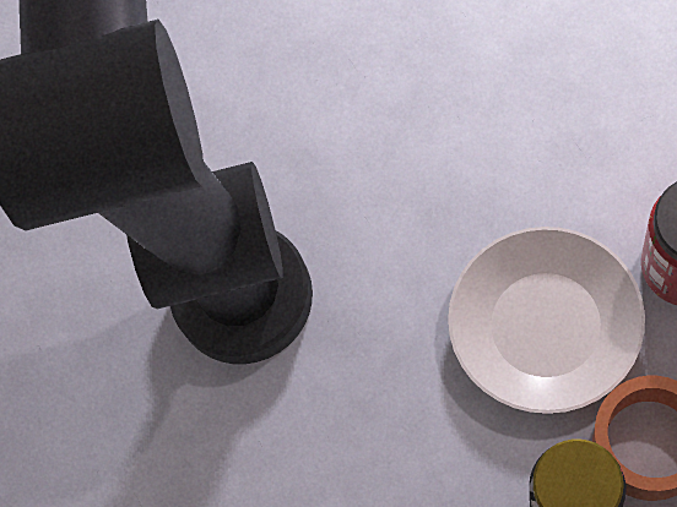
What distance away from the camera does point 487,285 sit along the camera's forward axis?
1.26m

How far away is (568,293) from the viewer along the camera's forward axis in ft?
4.11

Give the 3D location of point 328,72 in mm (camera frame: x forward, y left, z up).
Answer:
(1364, 10, 176)

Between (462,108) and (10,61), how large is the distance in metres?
0.63

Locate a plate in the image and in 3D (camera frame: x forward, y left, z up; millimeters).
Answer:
(546, 320), at (1248, -185, -60)

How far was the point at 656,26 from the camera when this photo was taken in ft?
4.38

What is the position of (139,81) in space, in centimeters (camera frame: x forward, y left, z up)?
(75.5, 10.7, 9.2)

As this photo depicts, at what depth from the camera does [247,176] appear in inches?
43.57

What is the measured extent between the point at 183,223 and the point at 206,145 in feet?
1.39

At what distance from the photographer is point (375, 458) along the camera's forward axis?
123.0 centimetres

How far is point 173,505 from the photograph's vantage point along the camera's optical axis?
4.070ft

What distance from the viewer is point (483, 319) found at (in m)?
1.25

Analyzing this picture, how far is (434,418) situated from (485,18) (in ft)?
1.31

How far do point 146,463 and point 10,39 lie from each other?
1.527 ft

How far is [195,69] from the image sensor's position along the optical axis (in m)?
1.39
